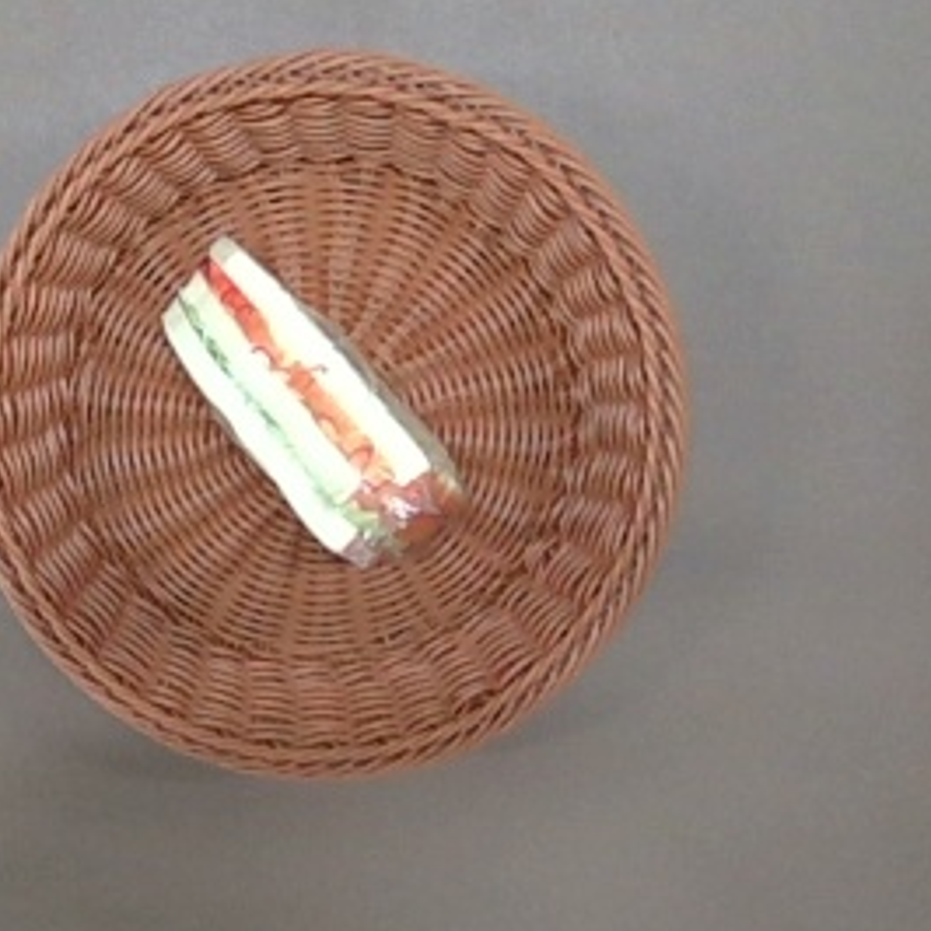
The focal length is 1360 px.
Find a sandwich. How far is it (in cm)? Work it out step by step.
Pixel: (309, 400)
Opposite edges: (243, 448), (354, 357)
Apparent size = sqrt((354 - 243)^2 + (448 - 357)^2) = 144 px
Actual size ≈ 5.3 cm
Distance from the camera = focal length * actual size / apparent size = 1360 * 5.3 / 144 = 50.1 cm
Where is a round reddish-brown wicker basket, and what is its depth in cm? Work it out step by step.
Pixel: (103, 547)
Opposite edges: (323, 54), (323, 775)
Apparent size = 775 - 54 = 721 px
Actual size ≈ 29.0 cm
Distance from the camera = focal length * actual size / apparent size = 1360 * 29.0 / 721 = 54.7 cm
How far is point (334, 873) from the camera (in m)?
0.646
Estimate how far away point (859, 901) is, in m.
0.646
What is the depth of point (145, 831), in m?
0.643
